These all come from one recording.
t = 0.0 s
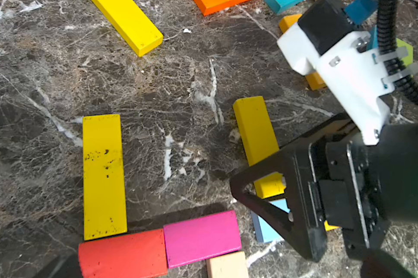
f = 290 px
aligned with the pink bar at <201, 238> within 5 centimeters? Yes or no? No
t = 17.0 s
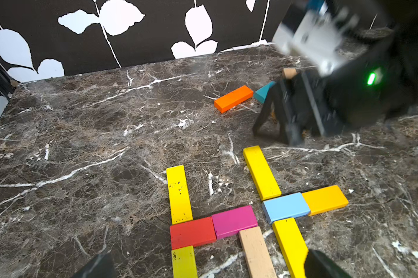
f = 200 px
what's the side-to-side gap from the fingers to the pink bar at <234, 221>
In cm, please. 3.9 centimeters right
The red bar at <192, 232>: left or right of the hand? Left
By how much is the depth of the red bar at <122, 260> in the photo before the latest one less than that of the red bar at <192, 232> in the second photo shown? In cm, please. 6.2 centimeters
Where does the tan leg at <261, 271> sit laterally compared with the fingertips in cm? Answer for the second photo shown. 6.8 centimeters right
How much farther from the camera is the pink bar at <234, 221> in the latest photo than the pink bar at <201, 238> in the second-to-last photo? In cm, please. 5.0 centimeters
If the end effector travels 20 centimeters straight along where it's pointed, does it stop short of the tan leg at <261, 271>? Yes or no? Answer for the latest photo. No
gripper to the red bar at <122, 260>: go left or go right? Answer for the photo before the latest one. Left
